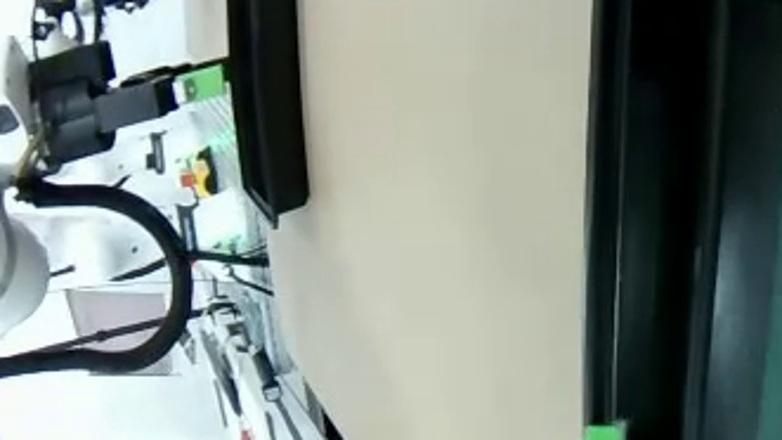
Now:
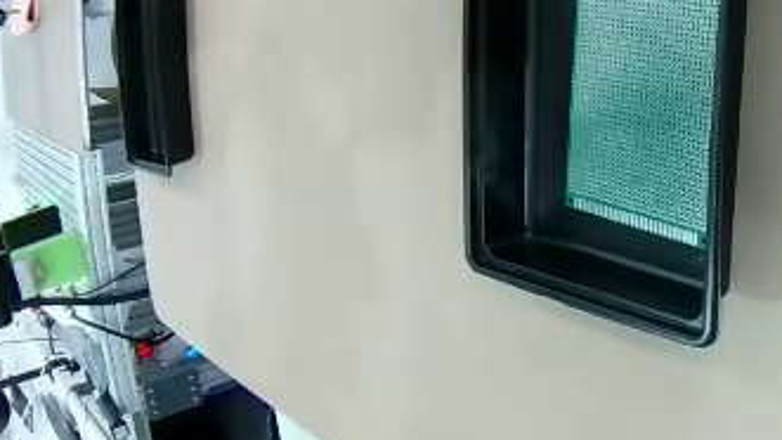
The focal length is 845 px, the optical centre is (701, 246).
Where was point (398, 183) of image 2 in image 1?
[517, 353]
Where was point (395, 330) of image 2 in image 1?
out of view
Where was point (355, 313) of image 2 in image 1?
out of view
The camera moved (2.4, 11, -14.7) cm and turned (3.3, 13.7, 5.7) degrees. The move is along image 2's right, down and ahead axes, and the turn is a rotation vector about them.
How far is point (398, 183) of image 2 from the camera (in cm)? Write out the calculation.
Same point in image 1: (517, 353)
Lens distortion: too large to triangulate
Depth ≈ 45.7 cm
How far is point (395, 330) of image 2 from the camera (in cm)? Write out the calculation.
Same point in image 1: out of view, so can't triangulate
Depth ≈ 49.0 cm
